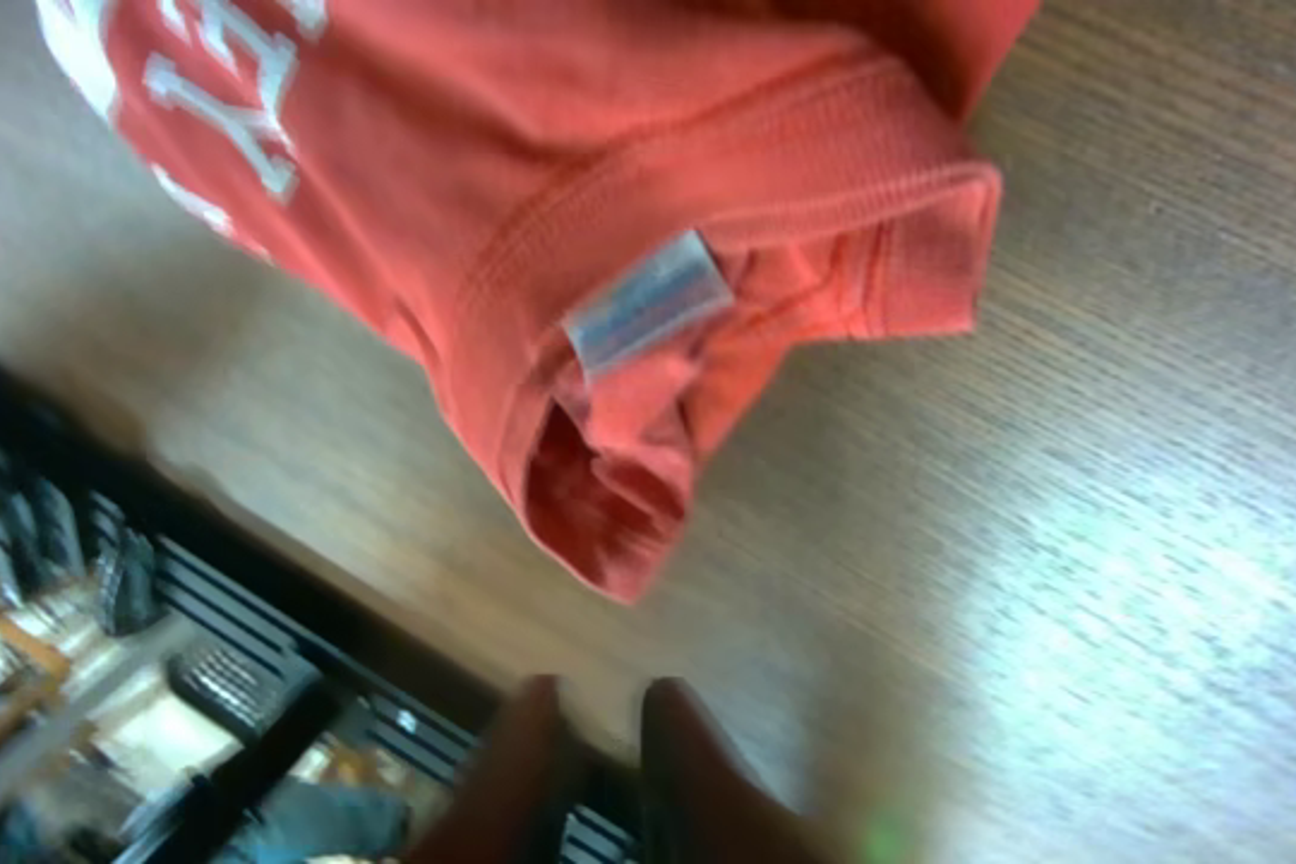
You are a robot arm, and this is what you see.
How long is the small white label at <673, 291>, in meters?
roughly 0.033 meters
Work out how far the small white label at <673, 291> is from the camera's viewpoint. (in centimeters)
roughly 15.9 centimeters
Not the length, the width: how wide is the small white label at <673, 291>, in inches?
roughly 0.6 inches
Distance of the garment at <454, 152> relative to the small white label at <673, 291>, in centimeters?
roughly 5.4 centimeters
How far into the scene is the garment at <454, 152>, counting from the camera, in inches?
roughly 6.4 inches
